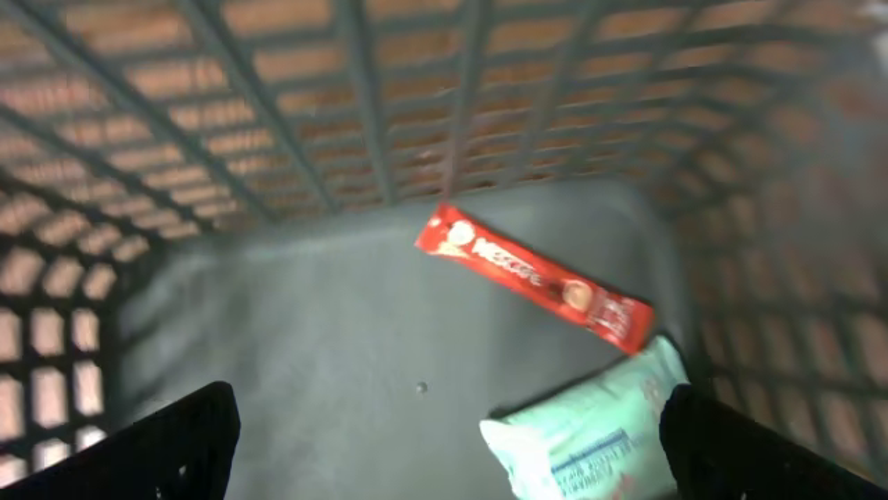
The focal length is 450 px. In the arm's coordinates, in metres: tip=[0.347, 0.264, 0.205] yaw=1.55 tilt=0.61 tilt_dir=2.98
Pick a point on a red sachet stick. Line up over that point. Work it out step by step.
Red sachet stick: at (534, 279)
Going straight down, the gripper lands at: (414, 347)
Gap right in the picture ≈ 0.074 m
Gap up in the picture ≈ 0.043 m
Picture right, in the arm's axes = (cos(yaw), sin(yaw)) = (cos(1.55), sin(1.55)) = (0.021, 1.000)
Picture up, in the arm's axes = (-sin(yaw), cos(yaw)) = (-1.000, 0.021)
Move = gap right · picture right + gap up · picture up = 0.074 · (0.021, 1.000) + 0.043 · (-1.000, 0.021) = (-0.041, 0.075) m
Target = tip + move = (0.347, 0.264) + (-0.041, 0.075) = (0.306, 0.339) m
Distance to move = √((-0.041)² + 0.075²) = 0.085 m
Lined up before the move (within 0.02 m)? 0.085 ≥ 0.02, so no
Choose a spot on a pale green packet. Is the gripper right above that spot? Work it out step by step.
Pale green packet: at (590, 431)
Going straight down, the gripper lands at: (414, 347)
Gap right in the picture ≈ 0.100 m
Gap up in the picture ≈ -0.046 m
Picture right, in the arm's axes = (cos(yaw), sin(yaw)) = (cos(1.55), sin(1.55)) = (0.021, 1.000)
Picture up, in the arm's axes = (-sin(yaw), cos(yaw)) = (-1.000, 0.021)
Move = gap right · picture right + gap up · picture up = 0.100 · (0.021, 1.000) + (-0.046) · (-1.000, 0.021) = (0.048, 0.099) m
Target = tip + move = (0.347, 0.264) + (0.048, 0.099) = (0.395, 0.363) m
Distance to move = √(0.048² + 0.099²) = 0.110 m
Lined up (within 0.02 m)? 0.110 ≥ 0.02, so no
